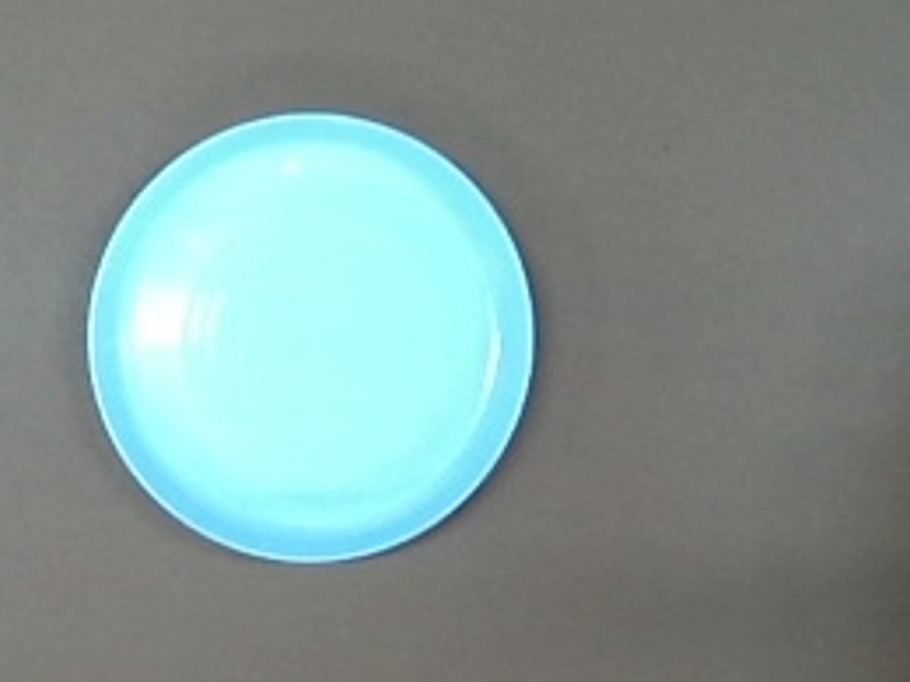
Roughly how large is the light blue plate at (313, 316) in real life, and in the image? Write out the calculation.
True size ~ 18.5 cm
Edges: (311, 117), (311, 561)
Size in pixels = 561 - 117 = 444 px
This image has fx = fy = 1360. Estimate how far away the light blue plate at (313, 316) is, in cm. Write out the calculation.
Depth = focal length * true size / size in pixels = 1360 * 18.5 / 444 = 56.7 cm
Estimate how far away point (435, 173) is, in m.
0.561
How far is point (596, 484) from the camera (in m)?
0.588
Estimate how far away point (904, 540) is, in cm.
58.8
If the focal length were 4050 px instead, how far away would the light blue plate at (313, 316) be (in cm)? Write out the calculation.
Depth = focal length * true size / size in pixels = 4050 * 18.5 / 444 = 168.8 cm
